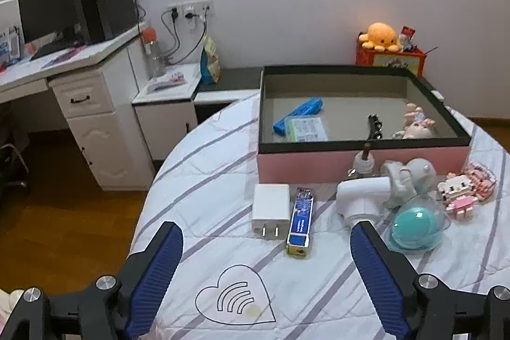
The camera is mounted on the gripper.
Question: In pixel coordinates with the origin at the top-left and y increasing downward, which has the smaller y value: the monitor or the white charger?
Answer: the monitor

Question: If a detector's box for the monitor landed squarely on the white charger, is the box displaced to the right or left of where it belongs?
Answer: right

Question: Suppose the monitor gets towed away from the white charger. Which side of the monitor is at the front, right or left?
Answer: left

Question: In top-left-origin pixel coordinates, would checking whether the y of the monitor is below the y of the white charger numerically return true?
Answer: yes

